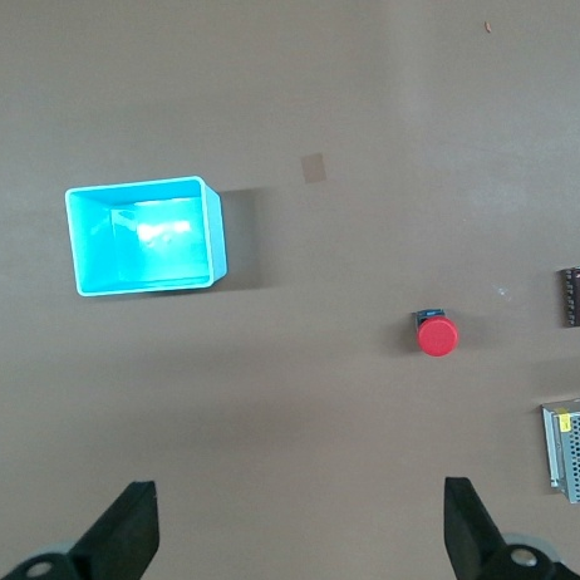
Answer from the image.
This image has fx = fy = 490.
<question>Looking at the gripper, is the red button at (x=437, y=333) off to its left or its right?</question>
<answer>Right, I think.</answer>
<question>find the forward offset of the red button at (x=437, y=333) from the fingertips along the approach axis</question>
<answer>Roughly 30.3 cm ahead of the tips.</answer>
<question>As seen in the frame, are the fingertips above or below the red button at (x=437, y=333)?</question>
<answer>In the frame, the fingertips are below the red button at (x=437, y=333).</answer>
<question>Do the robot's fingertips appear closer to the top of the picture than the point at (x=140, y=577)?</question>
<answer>Yes.</answer>
